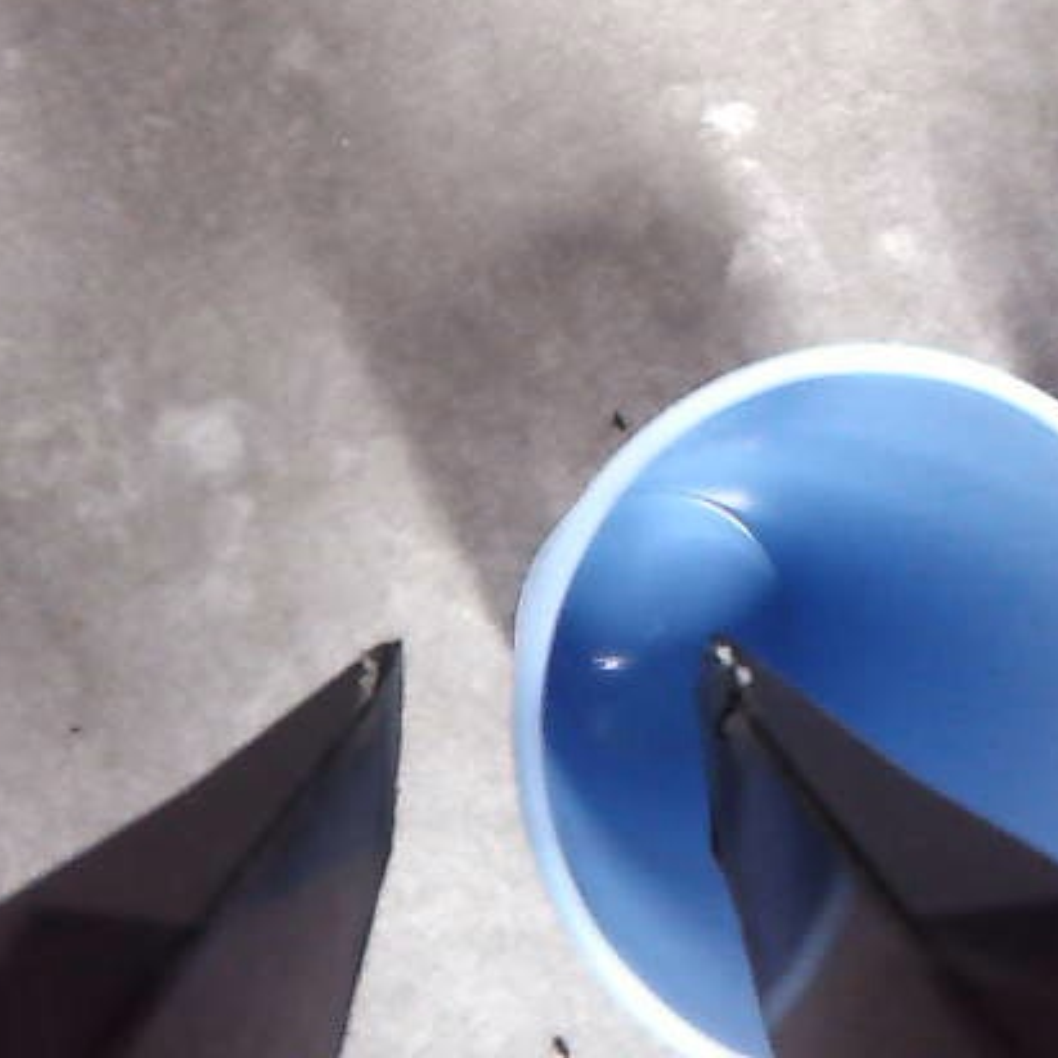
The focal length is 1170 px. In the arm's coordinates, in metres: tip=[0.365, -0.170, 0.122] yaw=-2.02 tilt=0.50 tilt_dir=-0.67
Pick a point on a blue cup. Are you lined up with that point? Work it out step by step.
Blue cup: at (891, 518)
Where the gripper would land: (564, 722)
Offset right in the image: about 0.058 m
Offset up in the image: about 0.025 m
Image right, in the arm's axes = (cos(yaw), sin(yaw)) = (cos(-2.02), sin(-2.02)) = (-0.434, -0.901)
Image up, in the arm's axes = (-sin(yaw), cos(yaw)) = (0.901, -0.434)
Move = offset right * image right + offset up * image up = 0.058 * (-0.434, -0.901) + 0.025 * (0.901, -0.434) = (-0.003, -0.063) m
Goal = tip + move = (0.365, -0.170) + (-0.003, -0.063) = (0.362, -0.233) m
Distance to move = sqrt((-0.003)^2 + (-0.063)^2) = 0.063 m
Lined up (within 0.02 m)? 0.063 >= 0.02, so no
